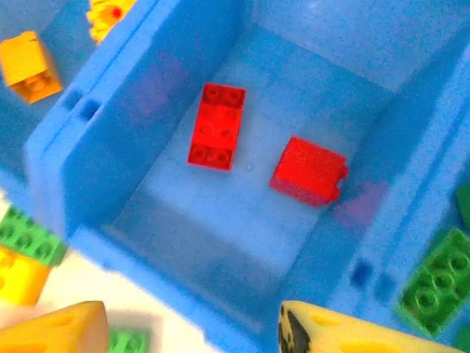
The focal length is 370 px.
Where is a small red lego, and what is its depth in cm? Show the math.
Position in the image: (308, 172)
Edge pixels: (280, 160), (336, 185)
Size in the image = √((336 - 280)² + (185 - 160)²) = 61 px
Actual size ≈ 3.9 cm
Depth = focal length × actual size / size in the image = 370 × 3.9 / 61 = 23.7 cm
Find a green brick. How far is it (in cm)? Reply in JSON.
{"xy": [453, 270], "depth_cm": 22.6}
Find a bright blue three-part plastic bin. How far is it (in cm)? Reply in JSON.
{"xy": [357, 56], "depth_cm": 26.2}
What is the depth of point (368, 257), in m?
0.15
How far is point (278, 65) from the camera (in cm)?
28.9
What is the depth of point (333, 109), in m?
0.28
